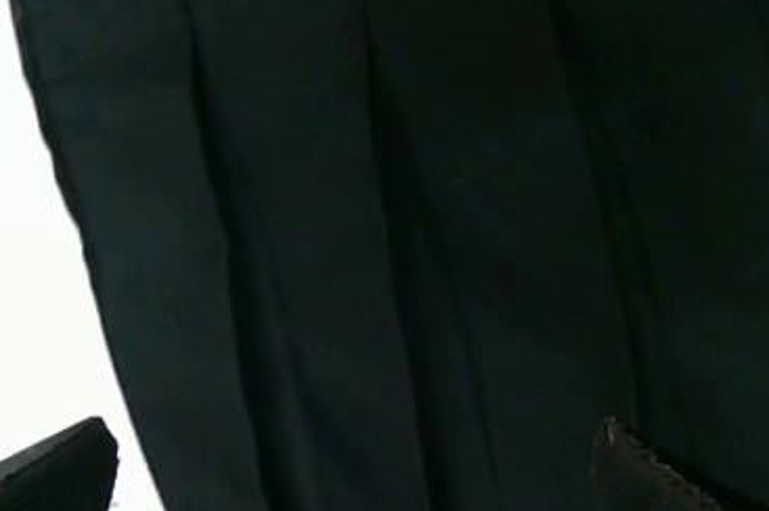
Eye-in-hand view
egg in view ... no
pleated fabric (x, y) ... (550, 204)
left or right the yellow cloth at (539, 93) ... not in this picture
